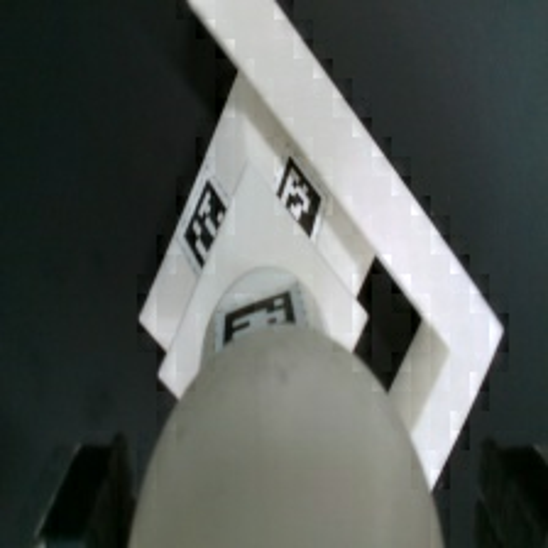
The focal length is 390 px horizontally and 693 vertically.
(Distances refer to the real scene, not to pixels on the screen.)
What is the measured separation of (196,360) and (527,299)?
18.6cm

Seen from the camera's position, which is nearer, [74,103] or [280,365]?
[280,365]

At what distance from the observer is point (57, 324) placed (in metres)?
0.20

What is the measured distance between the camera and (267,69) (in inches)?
6.33

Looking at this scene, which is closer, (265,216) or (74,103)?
(265,216)

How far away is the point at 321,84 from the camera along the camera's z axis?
6.43 inches

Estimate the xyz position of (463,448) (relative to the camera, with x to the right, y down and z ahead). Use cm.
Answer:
(10.8, 5.9, 22.5)

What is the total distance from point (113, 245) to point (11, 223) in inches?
1.91

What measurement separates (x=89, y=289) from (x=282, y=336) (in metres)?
0.16

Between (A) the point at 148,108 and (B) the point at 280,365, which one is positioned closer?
(B) the point at 280,365

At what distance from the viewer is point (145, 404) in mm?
205

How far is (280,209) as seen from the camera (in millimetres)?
137

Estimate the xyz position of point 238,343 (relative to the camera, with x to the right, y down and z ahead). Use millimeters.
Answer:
(-7, 8, 72)

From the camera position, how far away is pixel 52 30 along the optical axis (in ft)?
0.59

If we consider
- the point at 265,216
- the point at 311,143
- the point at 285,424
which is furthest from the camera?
the point at 311,143

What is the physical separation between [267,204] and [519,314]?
6.47 inches

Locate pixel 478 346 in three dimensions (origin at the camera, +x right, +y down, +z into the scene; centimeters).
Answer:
(9.5, 2.1, 18.5)

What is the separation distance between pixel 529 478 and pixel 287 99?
117mm

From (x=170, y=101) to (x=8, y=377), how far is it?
0.378 ft

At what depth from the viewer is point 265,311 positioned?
11.1 cm

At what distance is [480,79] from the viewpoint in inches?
7.90

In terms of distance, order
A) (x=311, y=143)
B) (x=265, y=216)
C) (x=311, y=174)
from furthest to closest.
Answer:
(x=311, y=174) > (x=311, y=143) > (x=265, y=216)

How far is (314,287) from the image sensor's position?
140 millimetres
